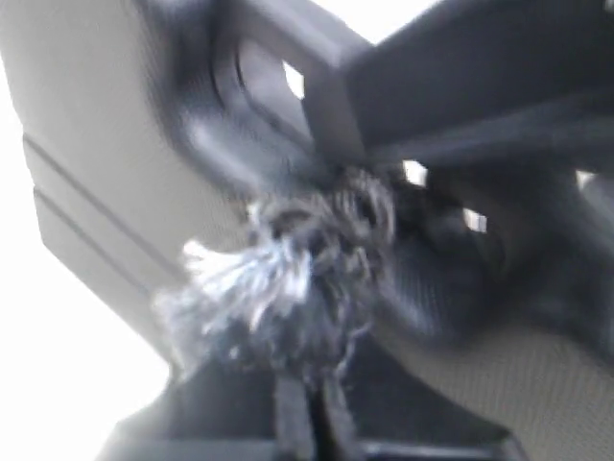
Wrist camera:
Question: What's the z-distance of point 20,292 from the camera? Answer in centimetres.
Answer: 27.9 cm

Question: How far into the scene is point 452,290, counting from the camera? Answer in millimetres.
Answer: 122 mm

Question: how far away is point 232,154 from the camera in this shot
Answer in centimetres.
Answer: 14.3 cm

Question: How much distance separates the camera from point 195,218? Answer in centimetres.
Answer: 15.9 cm

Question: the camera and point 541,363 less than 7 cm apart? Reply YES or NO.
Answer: NO

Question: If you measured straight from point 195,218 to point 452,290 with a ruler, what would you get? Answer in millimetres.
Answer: 85 mm

